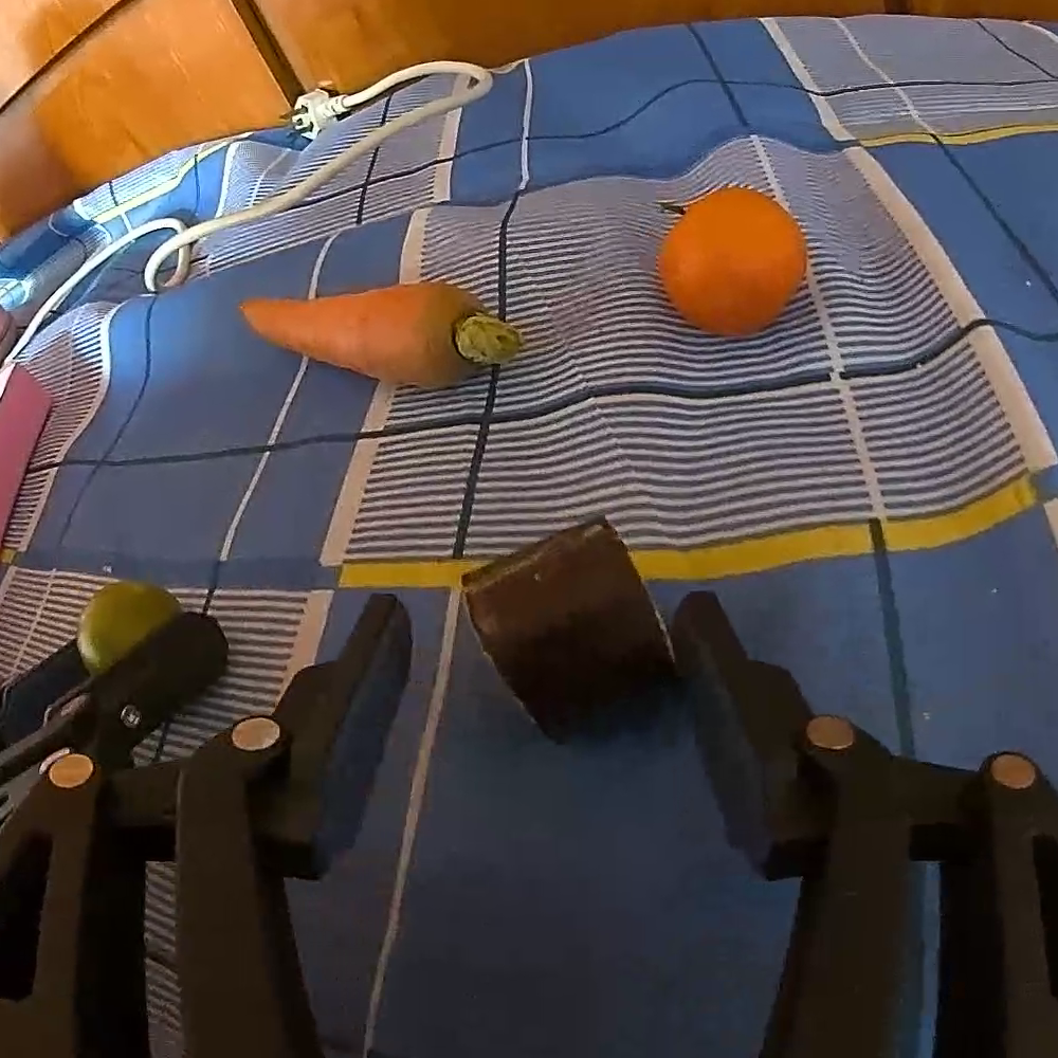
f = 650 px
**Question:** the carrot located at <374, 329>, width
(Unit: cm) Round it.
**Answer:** 3cm

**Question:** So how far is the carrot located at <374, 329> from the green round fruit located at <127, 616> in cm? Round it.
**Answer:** 11cm

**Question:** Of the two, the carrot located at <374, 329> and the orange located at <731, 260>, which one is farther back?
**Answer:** The carrot

